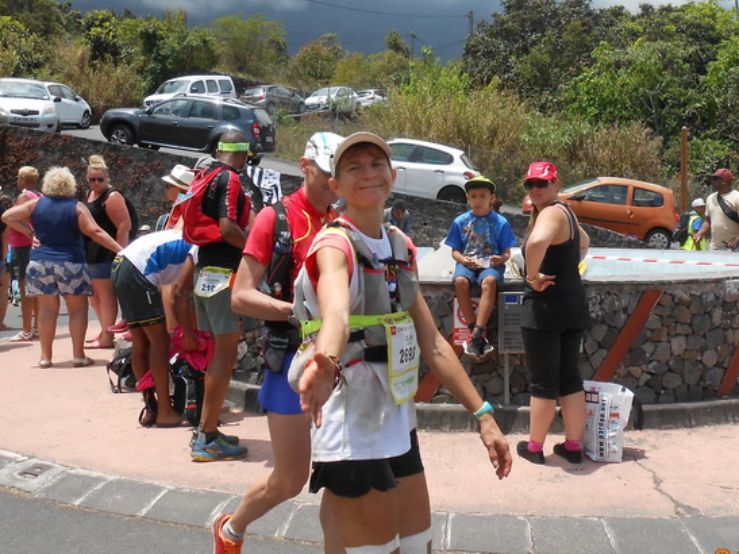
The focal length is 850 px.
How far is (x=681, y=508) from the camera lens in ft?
15.0

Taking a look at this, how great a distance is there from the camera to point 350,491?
2784mm

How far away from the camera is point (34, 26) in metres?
58.4

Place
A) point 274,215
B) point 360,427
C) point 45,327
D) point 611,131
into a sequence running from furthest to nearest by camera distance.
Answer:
point 611,131 → point 45,327 → point 274,215 → point 360,427

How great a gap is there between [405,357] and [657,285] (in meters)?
3.49

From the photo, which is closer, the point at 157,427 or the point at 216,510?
the point at 216,510

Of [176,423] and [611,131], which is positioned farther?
[611,131]

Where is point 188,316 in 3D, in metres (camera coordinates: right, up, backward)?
(-1.24, -0.27, -5.82)

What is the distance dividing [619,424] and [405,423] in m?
2.81

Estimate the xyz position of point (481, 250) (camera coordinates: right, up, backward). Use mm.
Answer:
(889, 209, -6730)

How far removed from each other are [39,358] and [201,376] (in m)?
3.25

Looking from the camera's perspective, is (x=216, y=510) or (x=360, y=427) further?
(x=216, y=510)

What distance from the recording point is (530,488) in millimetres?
4878

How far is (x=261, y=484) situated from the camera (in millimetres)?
3618

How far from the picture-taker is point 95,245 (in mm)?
8594

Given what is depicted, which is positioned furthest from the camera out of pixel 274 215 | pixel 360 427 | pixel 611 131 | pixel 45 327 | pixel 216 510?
pixel 611 131

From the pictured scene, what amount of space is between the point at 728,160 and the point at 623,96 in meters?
4.57

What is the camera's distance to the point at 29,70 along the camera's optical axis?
4040cm

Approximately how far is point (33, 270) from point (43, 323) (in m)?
0.50

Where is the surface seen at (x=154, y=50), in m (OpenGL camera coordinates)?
(-12.20, 12.85, -48.32)

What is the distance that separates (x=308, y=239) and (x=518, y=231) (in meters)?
14.0

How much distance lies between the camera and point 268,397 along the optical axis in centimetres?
360

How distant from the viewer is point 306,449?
359cm
